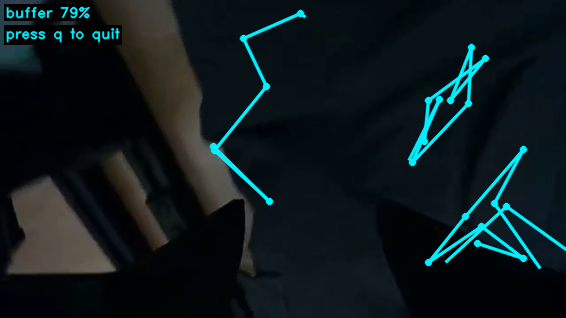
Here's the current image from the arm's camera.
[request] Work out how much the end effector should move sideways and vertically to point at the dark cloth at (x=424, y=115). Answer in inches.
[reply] 2.5 in right, 1.1 in up.
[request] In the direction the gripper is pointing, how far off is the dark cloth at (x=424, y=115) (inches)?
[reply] 2.1 in.
